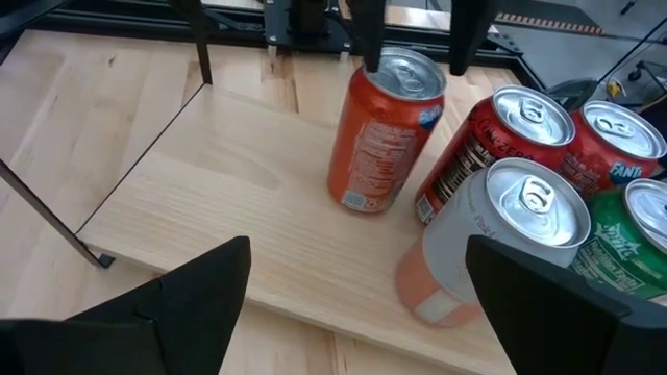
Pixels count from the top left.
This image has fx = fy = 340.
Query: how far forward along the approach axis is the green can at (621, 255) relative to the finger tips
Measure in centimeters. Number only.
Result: 5.8
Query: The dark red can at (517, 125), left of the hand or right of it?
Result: right
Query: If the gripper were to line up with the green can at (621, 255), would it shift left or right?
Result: right
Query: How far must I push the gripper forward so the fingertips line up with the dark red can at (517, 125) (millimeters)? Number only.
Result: 112
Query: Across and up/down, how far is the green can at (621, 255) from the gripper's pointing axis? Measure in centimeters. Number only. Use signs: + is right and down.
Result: 14.3, 3.9
